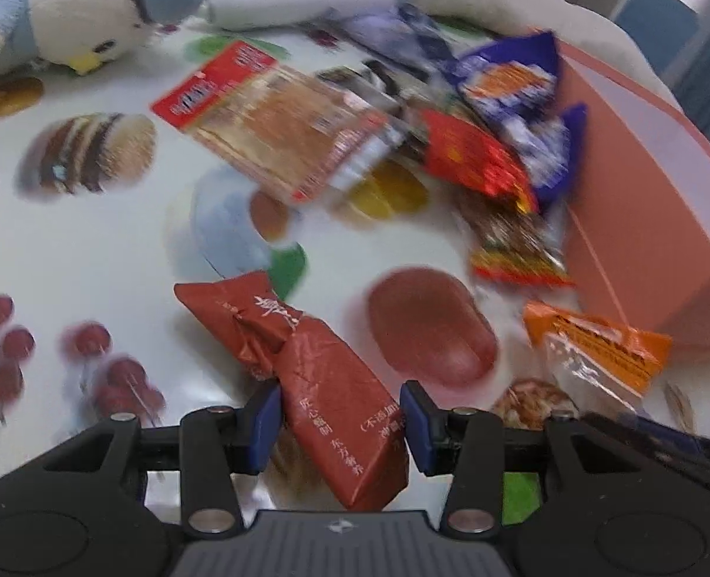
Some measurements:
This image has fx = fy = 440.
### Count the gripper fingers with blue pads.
Two fingers.

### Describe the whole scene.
A shiny white tablecloth printed with colorful food pictures, including cherries, covers the surface. Assorted snack packets lie toward the back and right, beside a pinkish-orange box, and part of a plush toy shows at the top left. In the foreground, a black gripper reaches toward a twisted red packet with white writing.

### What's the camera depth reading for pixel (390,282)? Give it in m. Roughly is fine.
The depth is 0.26 meters.

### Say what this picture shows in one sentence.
A gripper with blue-padded fingers is positioned around a red wrapped packet on a glossy printed tablecloth, with more packaged snacks nearby.

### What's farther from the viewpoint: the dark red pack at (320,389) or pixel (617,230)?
Pixel (617,230) is further.

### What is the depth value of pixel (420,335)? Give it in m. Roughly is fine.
The camera is 0.25 meters from pixel (420,335).

